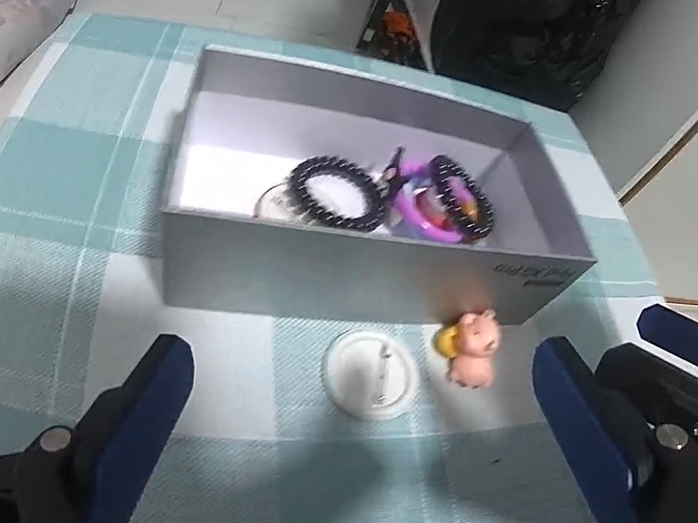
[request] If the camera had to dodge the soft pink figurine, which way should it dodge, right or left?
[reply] Left
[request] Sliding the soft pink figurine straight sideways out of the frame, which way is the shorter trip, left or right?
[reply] Right
